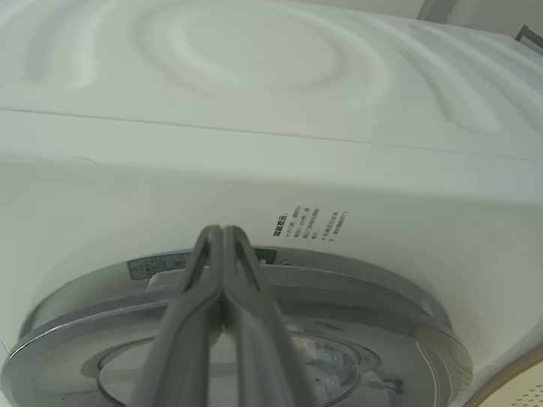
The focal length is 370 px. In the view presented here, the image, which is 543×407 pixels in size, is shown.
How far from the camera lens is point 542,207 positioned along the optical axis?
0.228 metres

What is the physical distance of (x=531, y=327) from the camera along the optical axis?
321mm

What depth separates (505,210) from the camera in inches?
8.83

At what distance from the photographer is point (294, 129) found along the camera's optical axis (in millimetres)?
215

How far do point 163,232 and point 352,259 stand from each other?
4.42 inches

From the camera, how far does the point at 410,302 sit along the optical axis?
0.237 m

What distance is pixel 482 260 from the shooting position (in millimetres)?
251

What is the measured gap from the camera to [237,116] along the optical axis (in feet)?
0.695

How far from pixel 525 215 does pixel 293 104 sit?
144 millimetres

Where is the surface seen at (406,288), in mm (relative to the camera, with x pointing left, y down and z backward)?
(-84, 54, -252)

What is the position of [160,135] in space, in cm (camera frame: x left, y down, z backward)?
(5.8, -3.6, -18.6)

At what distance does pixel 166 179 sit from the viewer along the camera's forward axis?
0.577 feet

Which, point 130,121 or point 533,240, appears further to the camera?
point 533,240

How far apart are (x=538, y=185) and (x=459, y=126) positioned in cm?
5.6

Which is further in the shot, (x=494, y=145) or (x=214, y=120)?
(x=494, y=145)

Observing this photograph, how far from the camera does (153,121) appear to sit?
193mm

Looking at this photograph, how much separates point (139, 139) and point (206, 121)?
4.0 centimetres

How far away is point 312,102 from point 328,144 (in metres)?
0.043

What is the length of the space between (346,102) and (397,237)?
0.298 feet

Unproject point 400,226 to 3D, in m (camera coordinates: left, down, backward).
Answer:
(-0.070, 0.013, -0.219)

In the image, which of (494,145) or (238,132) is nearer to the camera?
(238,132)
